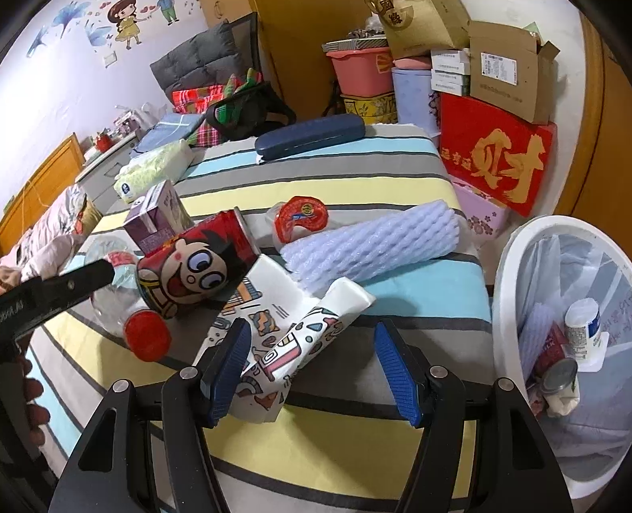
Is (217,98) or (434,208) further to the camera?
(217,98)

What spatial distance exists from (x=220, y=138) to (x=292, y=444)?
69.0cm

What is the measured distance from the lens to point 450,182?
0.209 metres

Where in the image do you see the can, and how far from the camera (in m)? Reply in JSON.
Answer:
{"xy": [188, 270], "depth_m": 0.135}

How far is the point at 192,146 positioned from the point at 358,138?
51.7 centimetres

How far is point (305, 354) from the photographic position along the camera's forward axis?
0.094 m

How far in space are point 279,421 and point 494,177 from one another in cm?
85.1

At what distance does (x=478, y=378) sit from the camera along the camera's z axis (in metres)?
0.097

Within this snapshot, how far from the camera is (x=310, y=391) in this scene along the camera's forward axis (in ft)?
0.373

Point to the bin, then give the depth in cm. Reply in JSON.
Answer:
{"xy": [512, 254], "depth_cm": 13.3}

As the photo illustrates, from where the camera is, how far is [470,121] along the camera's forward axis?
568mm

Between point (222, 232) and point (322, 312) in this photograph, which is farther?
point (222, 232)

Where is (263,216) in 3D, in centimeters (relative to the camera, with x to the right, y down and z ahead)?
(-4.7, -3.7, 22.0)

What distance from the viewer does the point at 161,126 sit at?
28.25 inches

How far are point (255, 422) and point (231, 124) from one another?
0.703 meters

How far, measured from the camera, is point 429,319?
126 millimetres

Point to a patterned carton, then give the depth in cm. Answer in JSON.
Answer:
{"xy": [284, 342], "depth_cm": 9.7}

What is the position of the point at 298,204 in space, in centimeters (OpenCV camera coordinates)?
(-1.1, -3.3, 15.4)

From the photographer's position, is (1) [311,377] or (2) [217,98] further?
(2) [217,98]

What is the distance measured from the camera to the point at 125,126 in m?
0.872
